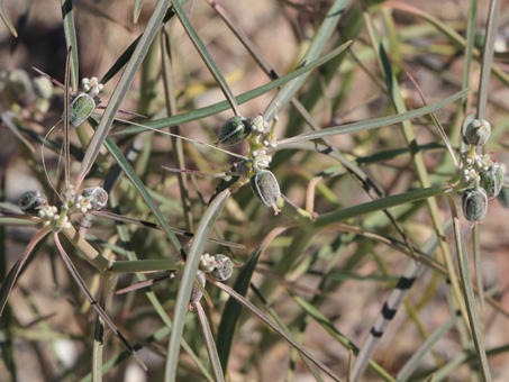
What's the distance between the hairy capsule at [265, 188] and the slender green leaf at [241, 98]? 1.5 centimetres
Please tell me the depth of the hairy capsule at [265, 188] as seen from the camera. 10.6 centimetres
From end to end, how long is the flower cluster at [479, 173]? 1.3 centimetres
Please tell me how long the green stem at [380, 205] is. 1.8 centimetres
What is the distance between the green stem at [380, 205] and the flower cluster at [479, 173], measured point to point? 1.3 centimetres
